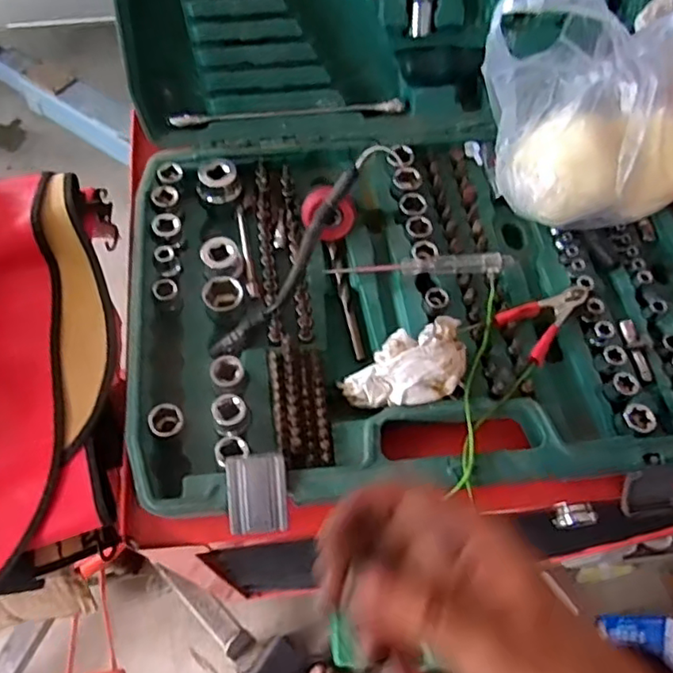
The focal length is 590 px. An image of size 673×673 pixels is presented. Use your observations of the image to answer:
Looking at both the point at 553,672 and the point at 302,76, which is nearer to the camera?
the point at 553,672

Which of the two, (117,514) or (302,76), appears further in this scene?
(302,76)

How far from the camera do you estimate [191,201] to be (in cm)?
52.4

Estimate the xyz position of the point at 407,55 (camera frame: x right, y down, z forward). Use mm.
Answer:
(64, -259, 540)

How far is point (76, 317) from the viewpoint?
45.3 centimetres

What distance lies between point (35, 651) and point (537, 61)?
53.14 inches

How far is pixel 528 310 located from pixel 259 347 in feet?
0.70

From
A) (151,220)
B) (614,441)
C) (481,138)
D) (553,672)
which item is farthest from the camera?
(481,138)

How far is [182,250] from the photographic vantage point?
0.50 metres

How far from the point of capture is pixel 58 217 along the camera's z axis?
0.46m

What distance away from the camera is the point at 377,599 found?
239mm

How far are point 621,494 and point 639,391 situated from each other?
0.08 meters

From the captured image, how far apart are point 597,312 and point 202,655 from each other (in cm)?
114.7

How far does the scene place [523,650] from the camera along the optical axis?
24.7 cm

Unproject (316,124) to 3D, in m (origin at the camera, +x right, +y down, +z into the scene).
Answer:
(-0.019, -0.199, 0.545)

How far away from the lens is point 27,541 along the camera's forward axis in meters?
0.41

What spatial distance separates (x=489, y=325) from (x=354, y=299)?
0.354 feet

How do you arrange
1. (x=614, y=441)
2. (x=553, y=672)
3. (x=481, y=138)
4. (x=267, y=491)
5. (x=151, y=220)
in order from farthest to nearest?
1. (x=481, y=138)
2. (x=151, y=220)
3. (x=614, y=441)
4. (x=267, y=491)
5. (x=553, y=672)

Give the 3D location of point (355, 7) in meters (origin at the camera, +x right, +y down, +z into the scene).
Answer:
(0.016, -0.289, 0.511)

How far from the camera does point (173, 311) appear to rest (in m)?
0.47

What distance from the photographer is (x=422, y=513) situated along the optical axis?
0.917 feet

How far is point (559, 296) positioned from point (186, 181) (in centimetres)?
32.9
